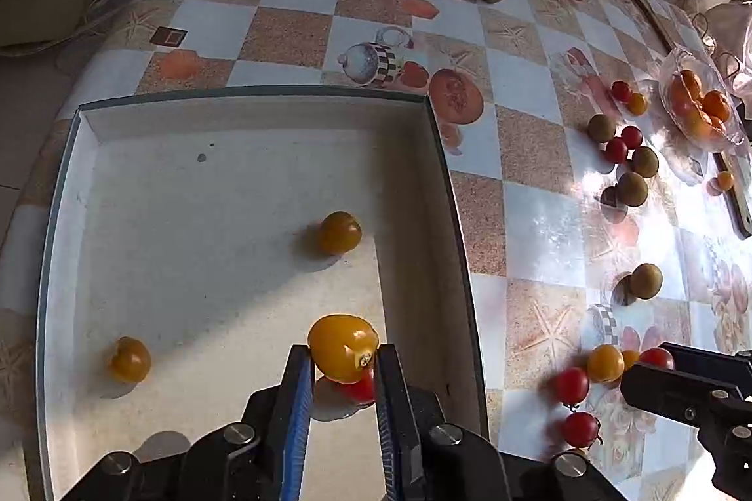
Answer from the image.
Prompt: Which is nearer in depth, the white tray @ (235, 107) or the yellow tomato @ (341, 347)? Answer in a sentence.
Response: Weighing the white tray @ (235, 107) against the yellow tomato @ (341, 347) for camera distance, the nearer is the yellow tomato.

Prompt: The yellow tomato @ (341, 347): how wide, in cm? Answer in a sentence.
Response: The real width of the yellow tomato @ (341, 347) is roughly 2.0 cm.

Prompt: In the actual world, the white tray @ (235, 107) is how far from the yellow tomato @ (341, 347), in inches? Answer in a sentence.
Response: distance from the white tray @ (235, 107) to the yellow tomato @ (341, 347) is roughly 6.4 in

